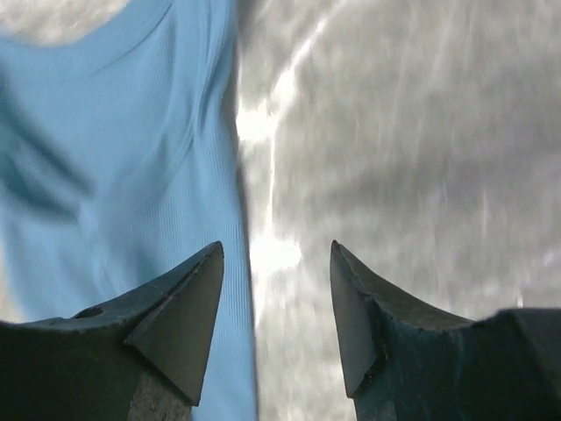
**Depth of the fabric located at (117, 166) from the viewer?**
approx. 21.4 centimeters

**Would you say the fabric is left or right of the gripper?**
left

